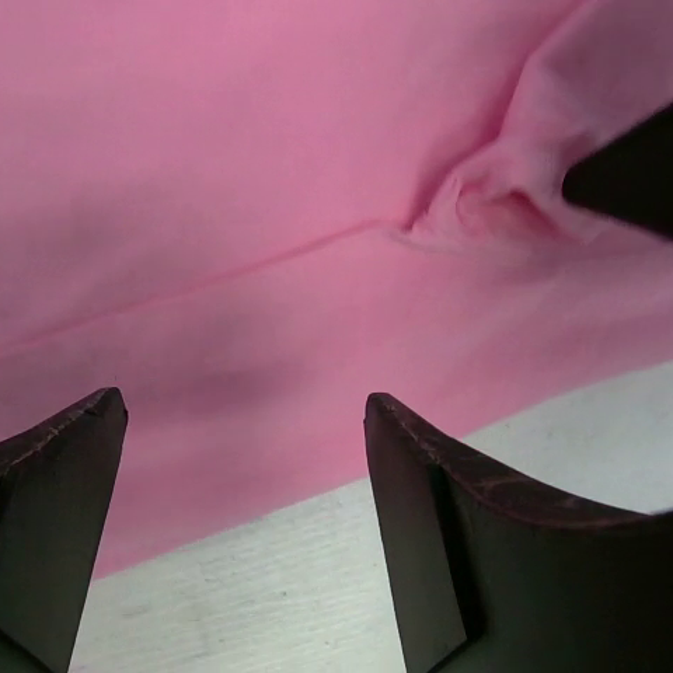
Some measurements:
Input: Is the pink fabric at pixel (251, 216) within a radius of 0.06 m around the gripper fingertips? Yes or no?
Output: No
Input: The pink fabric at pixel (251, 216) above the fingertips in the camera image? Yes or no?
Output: Yes
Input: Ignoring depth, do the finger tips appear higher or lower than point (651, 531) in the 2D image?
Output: Higher
